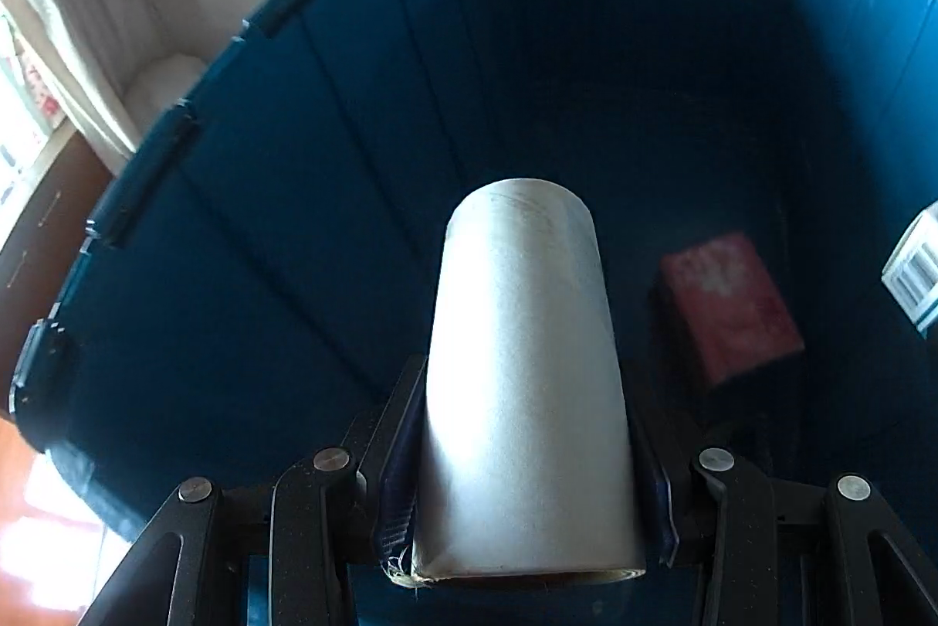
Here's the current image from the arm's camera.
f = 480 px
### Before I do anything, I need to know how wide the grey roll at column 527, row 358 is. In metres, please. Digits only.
0.042

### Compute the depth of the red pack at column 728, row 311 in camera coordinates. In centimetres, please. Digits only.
34.2

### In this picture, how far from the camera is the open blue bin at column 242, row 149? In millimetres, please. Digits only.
173

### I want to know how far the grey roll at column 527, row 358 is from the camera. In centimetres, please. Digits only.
9.5

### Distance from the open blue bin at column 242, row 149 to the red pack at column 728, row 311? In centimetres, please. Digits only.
33.7

